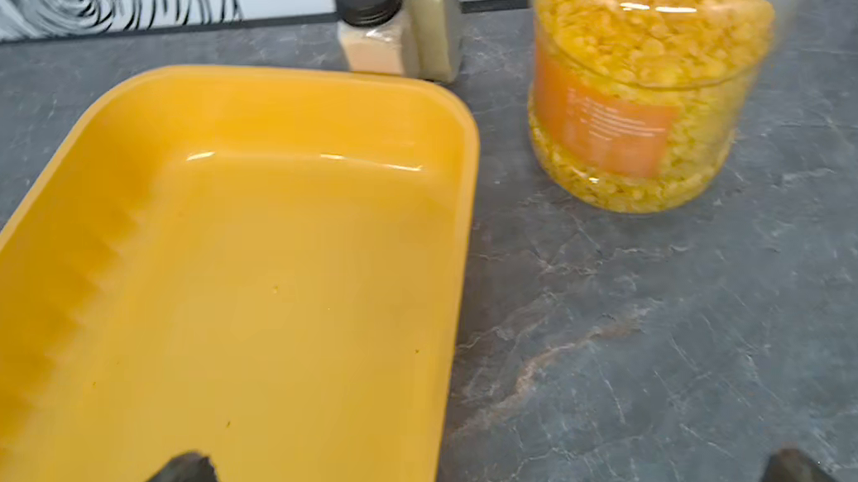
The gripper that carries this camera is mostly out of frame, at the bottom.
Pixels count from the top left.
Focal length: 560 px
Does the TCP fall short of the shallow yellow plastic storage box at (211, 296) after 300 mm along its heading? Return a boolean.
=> False
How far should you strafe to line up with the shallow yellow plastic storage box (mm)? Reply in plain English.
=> For the shallow yellow plastic storage box: 173 mm to the left.
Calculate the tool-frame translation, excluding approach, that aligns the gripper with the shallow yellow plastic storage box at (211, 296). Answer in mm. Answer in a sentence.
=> The alignment correction needed for the shallow yellow plastic storage box at (211, 296) in the gripper's frame is 173 mm to the left and 133 mm down.
